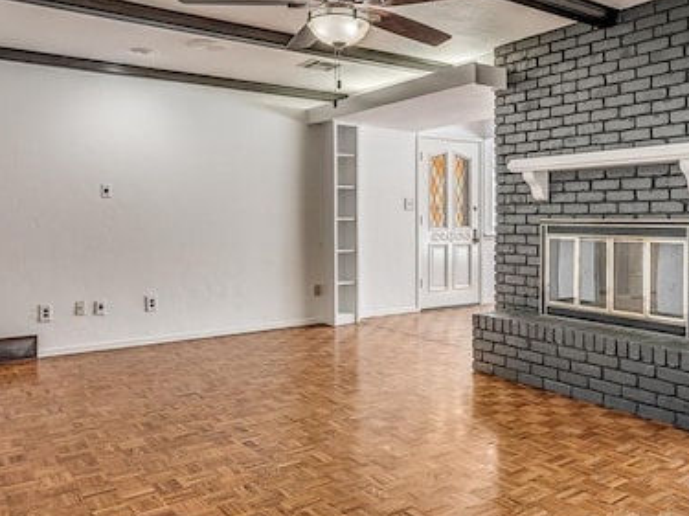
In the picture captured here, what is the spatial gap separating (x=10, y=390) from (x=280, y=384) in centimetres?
182

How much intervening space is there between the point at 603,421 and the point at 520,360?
34.2 inches

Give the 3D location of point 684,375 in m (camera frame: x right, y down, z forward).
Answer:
(1.85, 0.64, 3.34)

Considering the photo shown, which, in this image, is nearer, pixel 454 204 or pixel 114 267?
pixel 114 267

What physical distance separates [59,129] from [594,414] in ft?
15.8

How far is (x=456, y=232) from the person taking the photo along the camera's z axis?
7.95 m

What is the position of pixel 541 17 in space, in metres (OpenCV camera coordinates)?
(1.33, -1.63, 4.07)

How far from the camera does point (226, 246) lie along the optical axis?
257 inches

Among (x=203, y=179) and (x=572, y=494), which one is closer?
(x=572, y=494)

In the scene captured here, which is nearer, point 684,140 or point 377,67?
point 684,140

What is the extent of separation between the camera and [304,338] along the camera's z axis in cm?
621

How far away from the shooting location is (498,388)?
4.22 m

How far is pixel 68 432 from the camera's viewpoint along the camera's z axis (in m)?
3.70

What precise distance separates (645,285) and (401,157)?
3.96 metres

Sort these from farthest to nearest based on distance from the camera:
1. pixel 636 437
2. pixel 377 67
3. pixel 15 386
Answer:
pixel 377 67 → pixel 15 386 → pixel 636 437

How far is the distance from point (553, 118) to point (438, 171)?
3.37 m

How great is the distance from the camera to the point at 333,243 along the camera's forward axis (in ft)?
22.1

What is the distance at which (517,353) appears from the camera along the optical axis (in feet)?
14.3

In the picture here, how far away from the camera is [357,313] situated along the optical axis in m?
7.01

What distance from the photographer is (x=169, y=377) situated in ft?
16.0

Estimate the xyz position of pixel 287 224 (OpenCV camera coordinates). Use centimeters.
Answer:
(-59, -37, 687)

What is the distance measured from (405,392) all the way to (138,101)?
12.1 feet

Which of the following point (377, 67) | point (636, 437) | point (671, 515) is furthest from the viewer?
point (377, 67)
